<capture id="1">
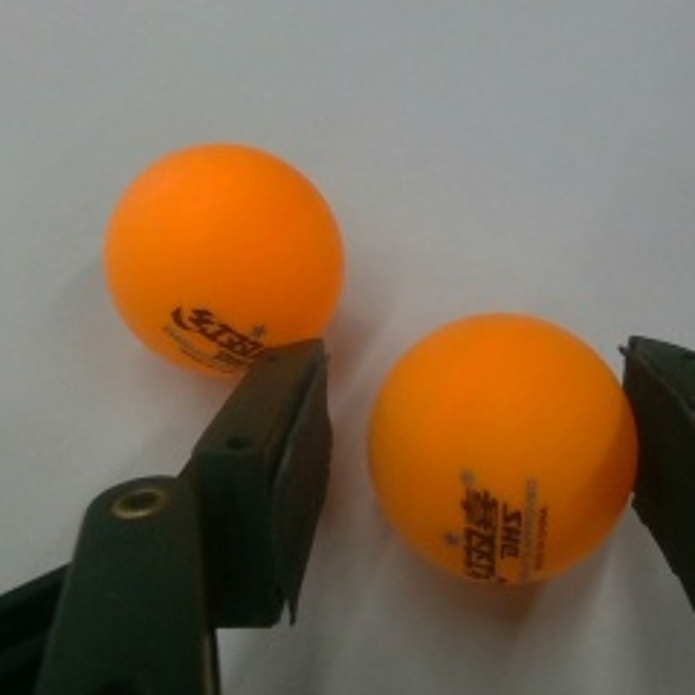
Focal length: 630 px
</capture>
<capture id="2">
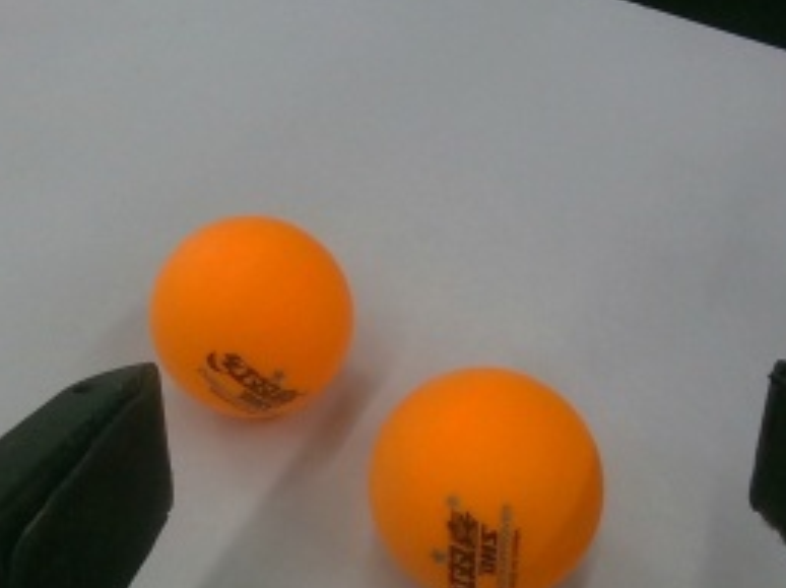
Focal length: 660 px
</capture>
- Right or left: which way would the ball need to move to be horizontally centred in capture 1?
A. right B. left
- A. right
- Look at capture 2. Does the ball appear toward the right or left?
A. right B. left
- B. left
